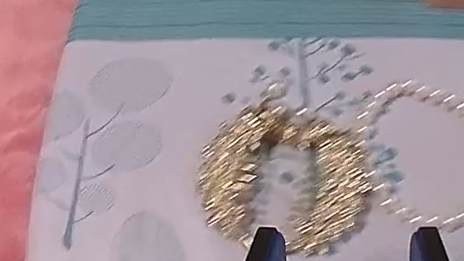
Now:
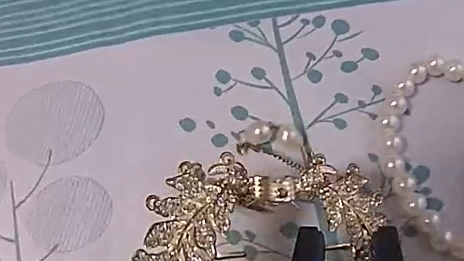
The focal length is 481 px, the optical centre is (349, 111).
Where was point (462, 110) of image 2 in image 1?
[426, 116]
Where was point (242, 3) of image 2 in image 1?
[279, 25]
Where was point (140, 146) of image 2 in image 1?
[191, 107]
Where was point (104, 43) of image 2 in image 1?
[178, 37]
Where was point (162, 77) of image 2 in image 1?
[216, 65]
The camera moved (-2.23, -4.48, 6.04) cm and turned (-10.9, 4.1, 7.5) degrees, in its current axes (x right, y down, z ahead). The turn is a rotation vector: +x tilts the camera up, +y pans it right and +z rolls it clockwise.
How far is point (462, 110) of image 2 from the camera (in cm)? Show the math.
Same point in image 1: (426, 116)
Lens distortion: small
Corrected for the turn = (426, 116) rotated by (10.9, -4.1, -7.5) degrees = (386, 16)
Disparity in y = 16 − 110 = -94 px
Pixels from centre = 16 − 111 = -95 px
Depth = (focal length × move down − pixels from centre × move ahead) / disparity = (481 × (-4.48) − (-95) × 6.04) / (-94) = (-2154.88 − (-573.8)) / (-94) = -1581.08 / (-94) = 16.8 cm
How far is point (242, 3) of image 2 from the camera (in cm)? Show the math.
Same point in image 1: (279, 25)
Lens distortion: small
Corrected for the turn = (279, 25) rotated by (10.9, -4.1, -7.5) degrees = (221, -63)
Disparity in y = -63 − 3 = -66 px
Pixels from centre = -63 − 111 = -174 px
Depth = (focal length × move down − pixels from centre × move ahead) / disparity = (481 × (-4.48) − (-174) × 6.04) / (-66) = (-2154.88 − (-1050.96)) / (-66) = -1103.92 / (-66) = 16.7 cm
